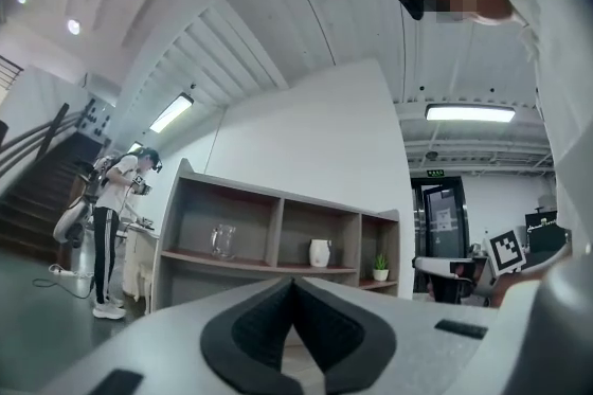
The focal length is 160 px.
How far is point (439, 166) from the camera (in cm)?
254.8
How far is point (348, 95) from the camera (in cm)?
116.0
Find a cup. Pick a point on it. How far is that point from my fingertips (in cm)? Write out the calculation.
Where the fingertips would meet: pixel (303, 274), depth ~ 11.0 cm
Cup: pixel (319, 252), depth ~ 53.0 cm
Ahead = object depth - fingertip depth = 53.0 - 11.0 = 42.0 cm
Right of the fingertips ~ 8.4 cm
Down from the fingertips ~ 12.4 cm
Total distance = sqrt(ahead**2 + right**2 + down**2) = sqrt(42.0**2 + 8.4**2 + 12.4**2) = 44.6 cm
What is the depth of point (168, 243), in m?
0.383
